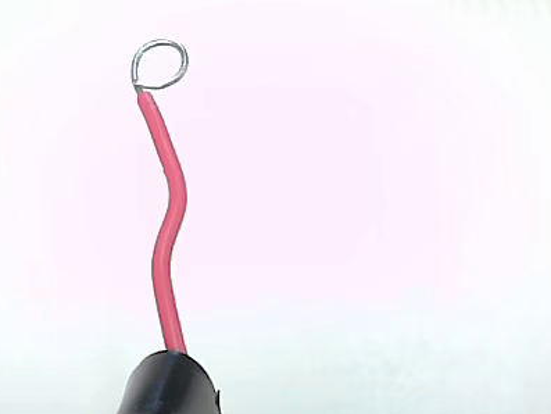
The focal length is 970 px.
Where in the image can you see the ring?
(160,64)

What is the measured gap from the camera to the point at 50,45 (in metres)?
0.271

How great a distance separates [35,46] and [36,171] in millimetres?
41

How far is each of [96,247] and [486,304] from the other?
0.102 metres

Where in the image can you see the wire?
[168,234]

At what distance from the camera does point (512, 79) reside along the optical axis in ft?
0.881

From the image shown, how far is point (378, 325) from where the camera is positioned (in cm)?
23.9

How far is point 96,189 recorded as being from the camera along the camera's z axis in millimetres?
253

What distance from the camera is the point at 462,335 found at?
9.40 inches

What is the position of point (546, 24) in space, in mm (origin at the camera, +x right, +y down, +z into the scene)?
(82, -55, 277)

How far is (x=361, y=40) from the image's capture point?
0.272 meters

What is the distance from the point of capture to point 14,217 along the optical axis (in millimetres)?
249

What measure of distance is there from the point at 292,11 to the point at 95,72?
6.0cm

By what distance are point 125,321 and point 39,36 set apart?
0.091m

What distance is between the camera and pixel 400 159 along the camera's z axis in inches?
10.15

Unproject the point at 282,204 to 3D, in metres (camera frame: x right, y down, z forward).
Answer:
(0.002, -0.001, 0.252)
